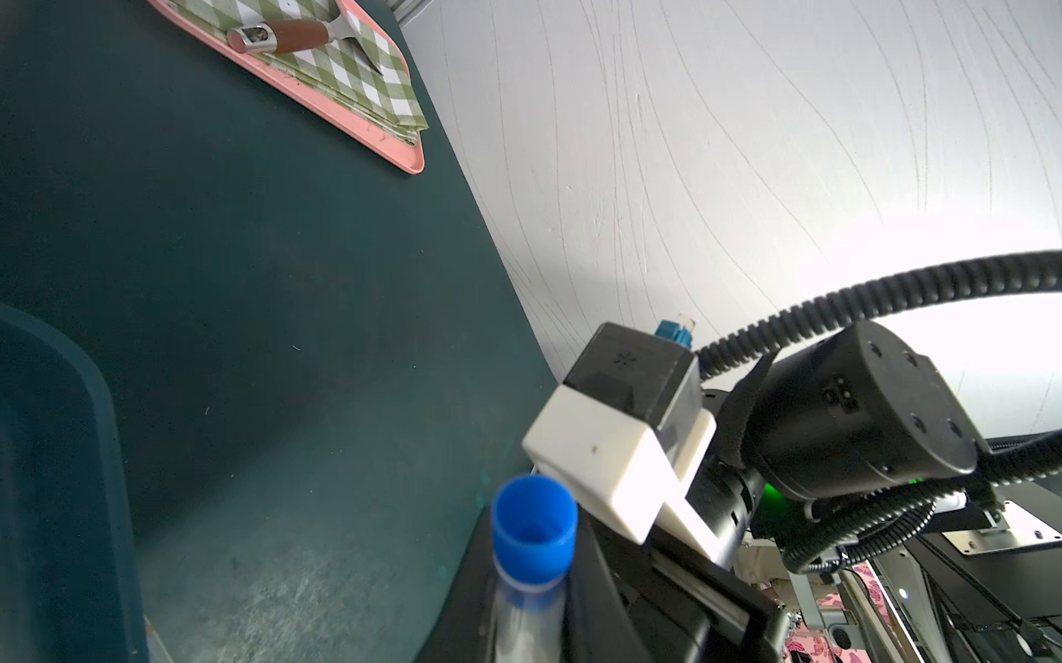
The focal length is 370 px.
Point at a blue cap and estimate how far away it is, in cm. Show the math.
Location: (532, 512)
Opposite edges: (492, 529), (575, 529)
Size in pixels = 575 - 492 = 83 px
True size ~ 1.5 cm
Depth = focal length * true size / size in pixels = 370 * 1.5 / 83 = 6.7 cm
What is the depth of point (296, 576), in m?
0.246
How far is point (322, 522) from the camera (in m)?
0.271
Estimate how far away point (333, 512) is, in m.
0.280
